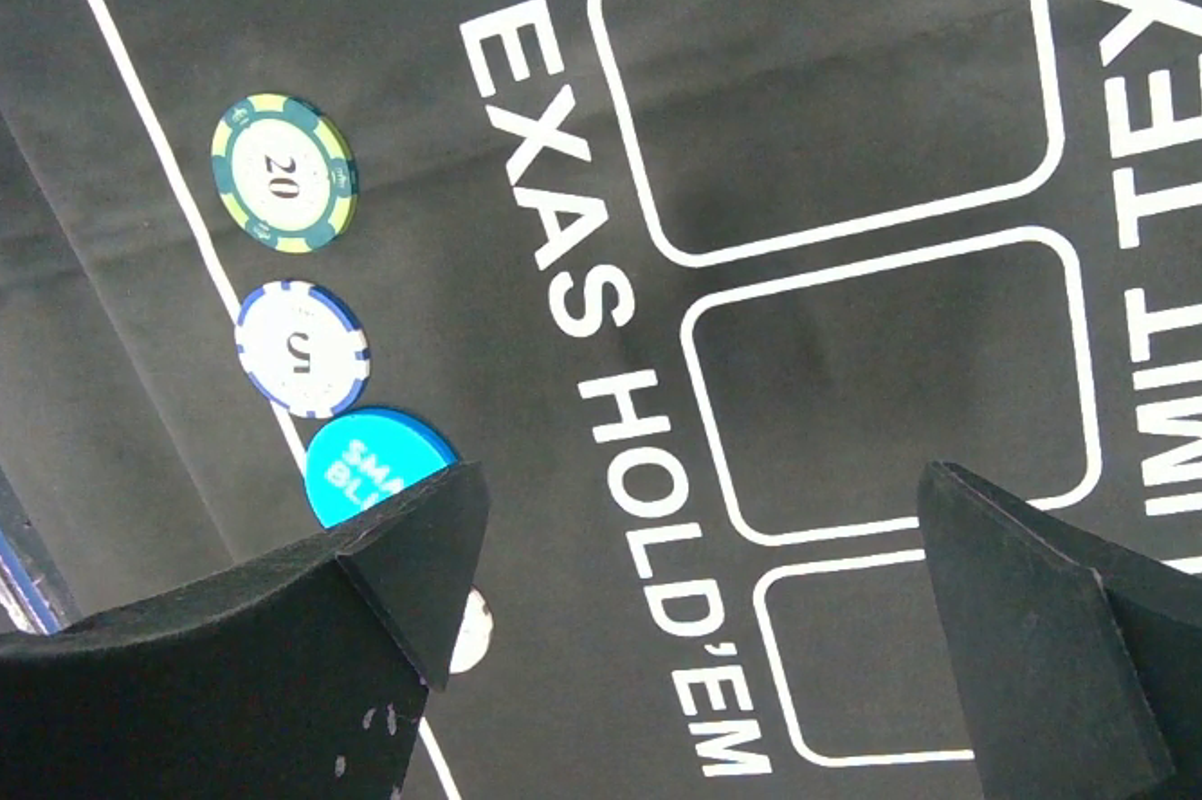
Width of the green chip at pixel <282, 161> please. 41 mm
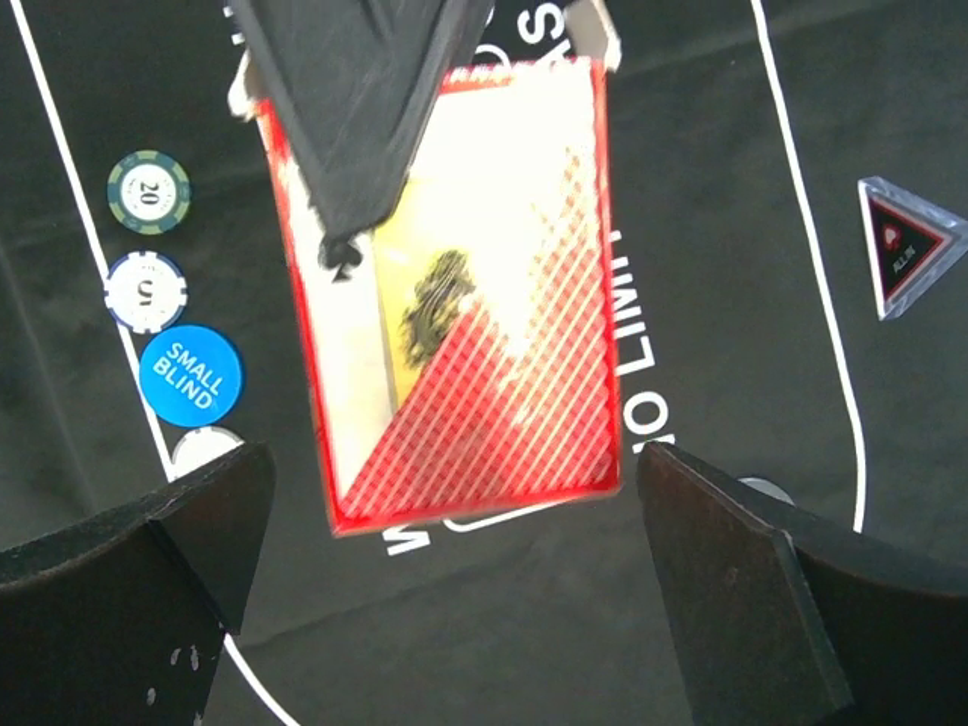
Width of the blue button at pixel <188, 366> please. 50 mm
